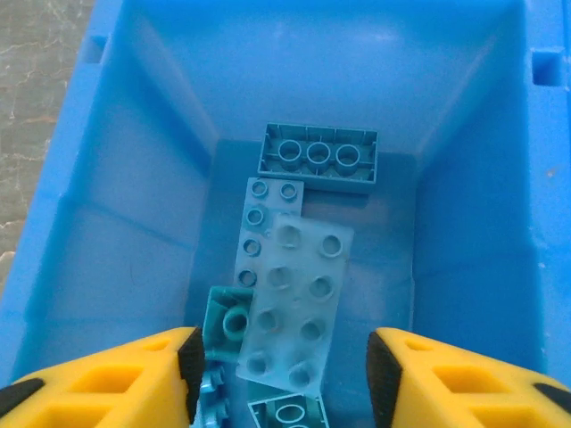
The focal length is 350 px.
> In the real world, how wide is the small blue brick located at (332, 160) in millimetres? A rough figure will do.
33
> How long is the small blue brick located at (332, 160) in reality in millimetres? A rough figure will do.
63
